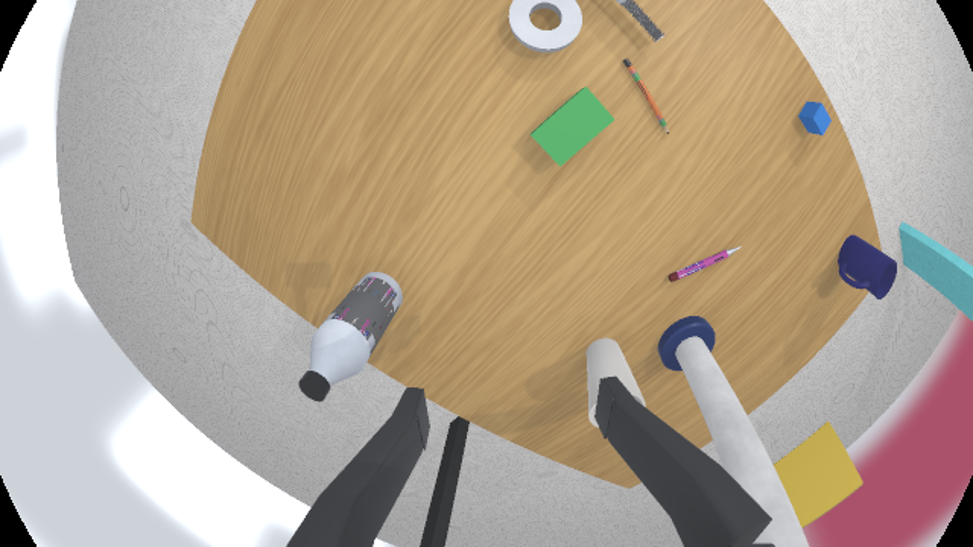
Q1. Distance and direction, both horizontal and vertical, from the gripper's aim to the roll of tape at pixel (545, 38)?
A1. right 4.6 cm, then up 25.0 cm

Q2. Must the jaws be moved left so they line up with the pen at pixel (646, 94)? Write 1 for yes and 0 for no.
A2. 0

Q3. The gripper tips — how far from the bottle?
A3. approximately 22.7 cm

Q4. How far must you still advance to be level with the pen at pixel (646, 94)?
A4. approximately 19.1 cm

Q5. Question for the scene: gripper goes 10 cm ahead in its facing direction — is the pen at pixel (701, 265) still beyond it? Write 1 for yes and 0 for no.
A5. 1

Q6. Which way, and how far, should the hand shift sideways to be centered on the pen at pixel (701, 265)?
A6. right 26.0 cm

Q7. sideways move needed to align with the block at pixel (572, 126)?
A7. right 7.1 cm

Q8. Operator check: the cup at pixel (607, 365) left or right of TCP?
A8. right

